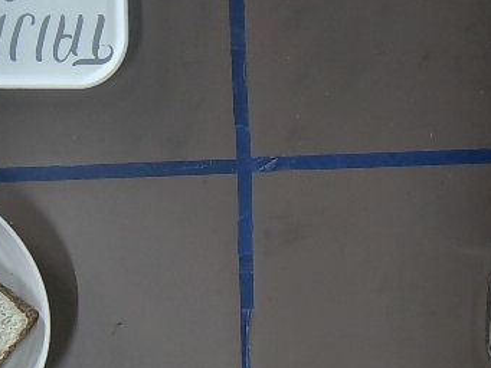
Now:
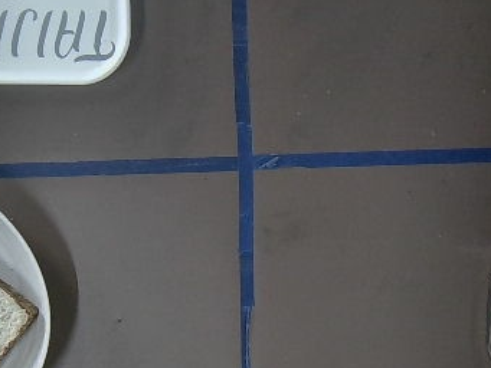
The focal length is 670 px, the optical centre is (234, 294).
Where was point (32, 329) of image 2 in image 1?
[32, 333]
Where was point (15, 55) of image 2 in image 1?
[13, 59]
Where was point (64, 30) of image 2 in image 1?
[62, 35]
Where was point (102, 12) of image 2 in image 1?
[100, 15]
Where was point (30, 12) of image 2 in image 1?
[29, 16]
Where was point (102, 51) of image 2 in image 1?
[101, 54]
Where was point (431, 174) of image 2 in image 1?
[429, 175]
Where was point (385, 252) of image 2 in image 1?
[384, 253]
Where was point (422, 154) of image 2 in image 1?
[421, 155]
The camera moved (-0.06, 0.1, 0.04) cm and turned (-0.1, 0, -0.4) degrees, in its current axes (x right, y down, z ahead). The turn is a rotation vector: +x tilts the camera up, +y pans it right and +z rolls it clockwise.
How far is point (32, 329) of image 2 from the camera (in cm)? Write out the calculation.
In image 1: (32, 333)
Lens distortion: small
With the camera's turn undone = (32, 333) rotated by (0.1, 0, 0.4) degrees = (32, 330)
Parallax in y = 330 - 329 = 1 px, too small to triangulate
Depth ≈ 47.4 cm
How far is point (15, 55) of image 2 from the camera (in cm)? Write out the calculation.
In image 1: (13, 59)
Lens distortion: small
With the camera's turn undone = (13, 59) rotated by (0.1, 0, 0.4) degrees = (15, 56)
Parallax in y = 56 - 55 = 1 px, too small to triangulate
Depth ≈ 44.2 cm
